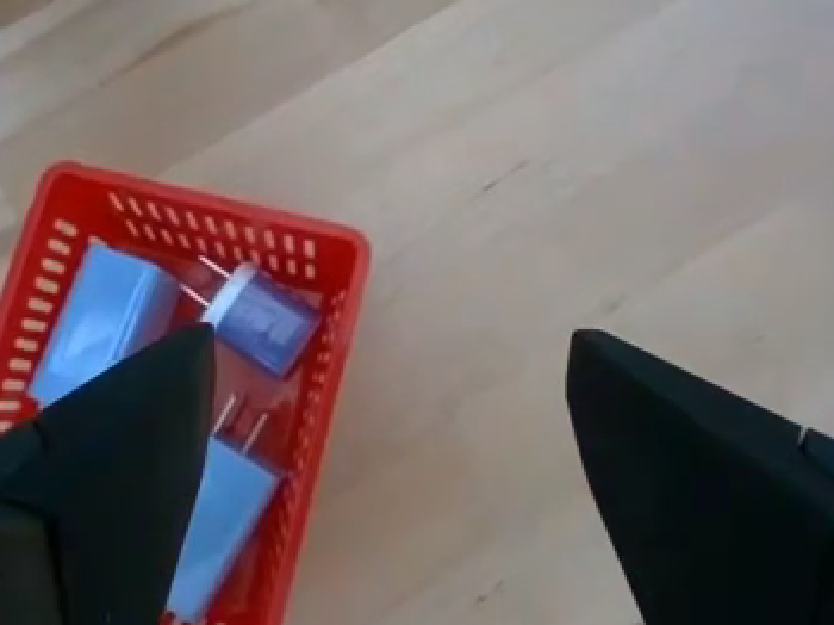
Distance from the fingertips to the light-blue plug block seen at x=239, y=487: 169 millimeters.
Aligning the TCP with the red basket seen at x=175, y=225 requires a shift to the left.
